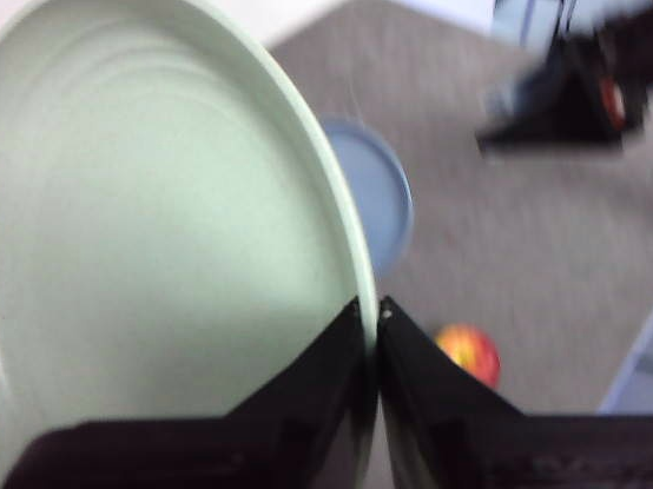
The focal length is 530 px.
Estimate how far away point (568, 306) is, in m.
0.646
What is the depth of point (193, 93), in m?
0.164
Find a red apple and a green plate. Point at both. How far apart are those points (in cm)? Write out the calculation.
Red apple: at (469, 354), depth ≈ 55.0 cm
Green plate: at (152, 195), depth ≈ 17.1 cm
Offset across the image ≈ 23.0 cm
Depth offset = 55.0 - 17.1 = 37.9 cm
Total distance = sqrt(offset across the image^2 + depth offset^2) = sqrt(23.0^2 + 37.9^2) = 44.3 cm
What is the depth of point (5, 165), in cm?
18.8
